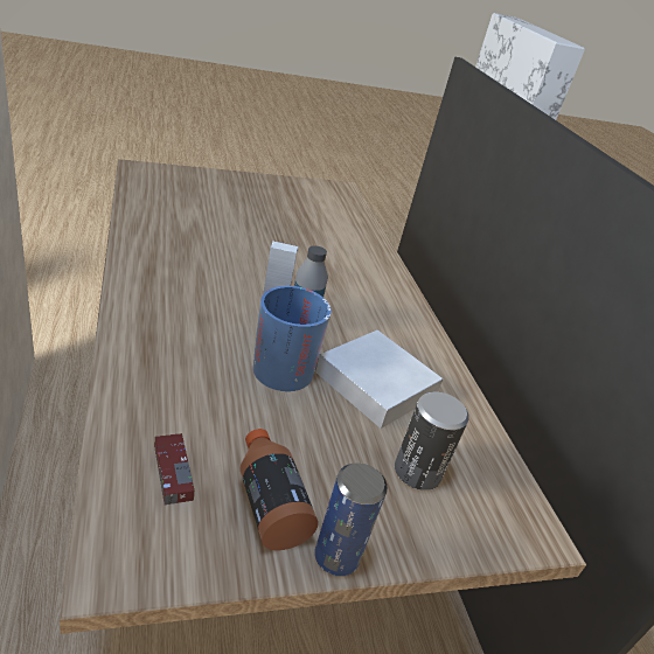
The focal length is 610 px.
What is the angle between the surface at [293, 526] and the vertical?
approximately 0°
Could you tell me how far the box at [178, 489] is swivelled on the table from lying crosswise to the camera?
approximately 70°
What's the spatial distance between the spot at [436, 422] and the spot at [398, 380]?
approximately 19.0 centimeters
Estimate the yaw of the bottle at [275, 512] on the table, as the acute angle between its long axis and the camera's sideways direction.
approximately 70°
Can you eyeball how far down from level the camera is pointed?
approximately 35°
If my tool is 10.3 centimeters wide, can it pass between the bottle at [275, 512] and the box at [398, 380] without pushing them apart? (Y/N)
Y
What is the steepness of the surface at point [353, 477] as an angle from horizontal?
approximately 0°
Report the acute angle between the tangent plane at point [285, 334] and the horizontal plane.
approximately 89°
